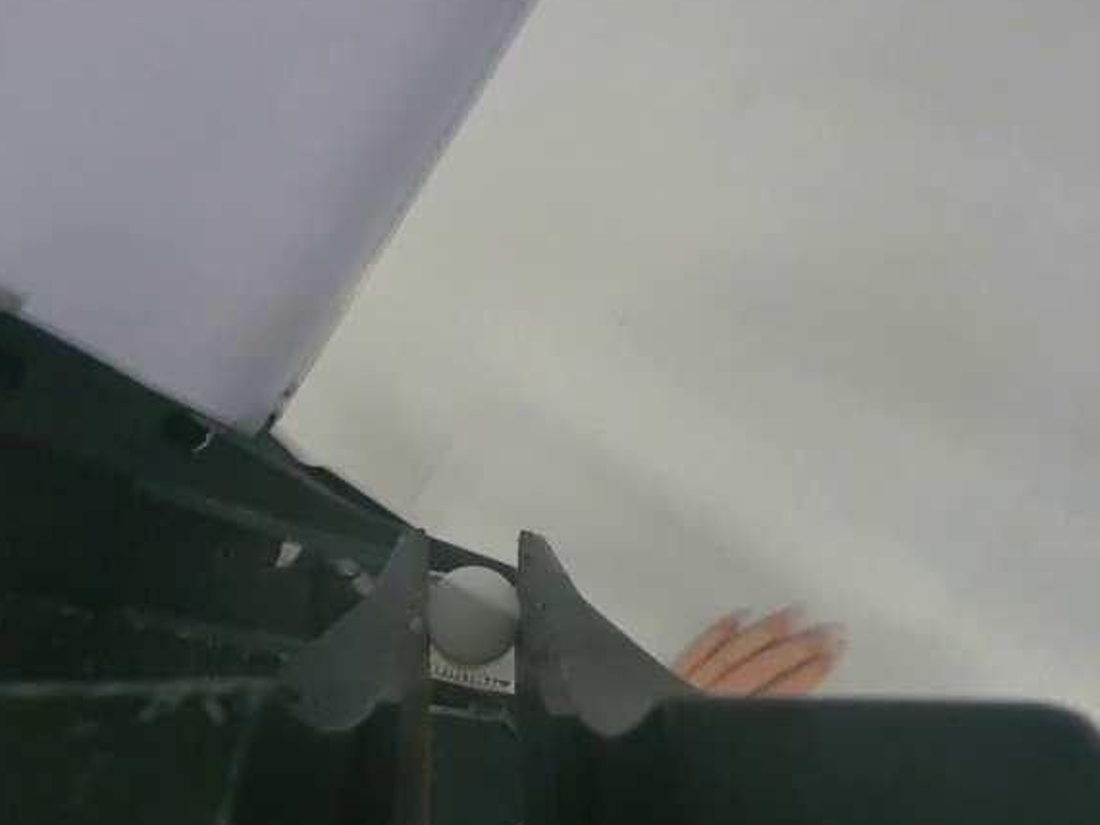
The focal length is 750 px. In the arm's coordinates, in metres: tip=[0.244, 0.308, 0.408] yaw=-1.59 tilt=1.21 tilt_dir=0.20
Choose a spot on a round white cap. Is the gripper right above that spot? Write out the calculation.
Round white cap: at (474, 608)
Spot straight below the gripper: (792, 631)
Gap right in the picture: about 0.014 m, ignoring height (the point only appears left of the landing spot because of the viewpoint)
Gap up in the picture: about -0.014 m, ignoring height (the point only appears above the landing spot because of the viewpoint)
Picture right, in the arm's axes = (cos(yaw), sin(yaw)) = (cos(-1.59), sin(-1.59)) = (-0.019, -1.000)
Picture up, in the arm's axes = (-sin(yaw), cos(yaw)) = (1.000, -0.019)
Move = gap right * picture right + gap up * picture up = 0.014 * (-0.019, -1.000) + (-0.014) * (1.000, -0.019) = (-0.014, -0.014) m
Target = tip + move = (0.244, 0.308) + (-0.014, -0.014) = (0.230, 0.294) m
Length of the move = sqrt((-0.014)^2 + (-0.014)^2) = 0.01980 m
Lined up (within 0.02 m)? 0.01980 < 0.02, so yes
